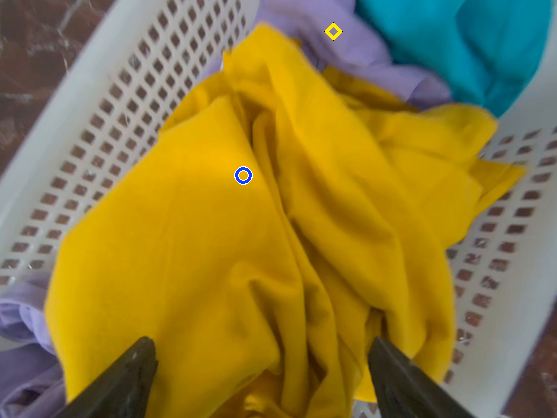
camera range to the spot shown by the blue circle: 0.11 m.
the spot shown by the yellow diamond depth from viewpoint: 0.15 m.
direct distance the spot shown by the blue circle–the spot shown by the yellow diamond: 0.11 m.
